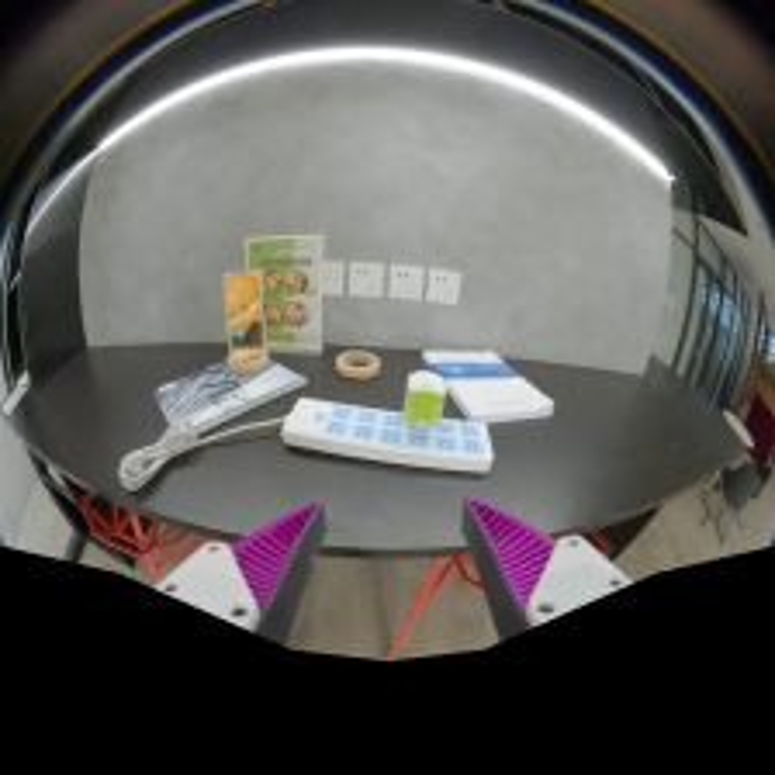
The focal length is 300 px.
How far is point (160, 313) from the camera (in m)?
0.744
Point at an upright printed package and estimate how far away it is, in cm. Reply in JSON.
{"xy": [250, 320], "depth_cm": 60.6}
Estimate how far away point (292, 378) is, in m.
0.633
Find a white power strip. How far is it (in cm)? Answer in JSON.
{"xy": [365, 434], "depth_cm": 45.4}
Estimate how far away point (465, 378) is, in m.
0.677
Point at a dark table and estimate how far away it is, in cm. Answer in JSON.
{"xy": [140, 389], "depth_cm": 55.0}
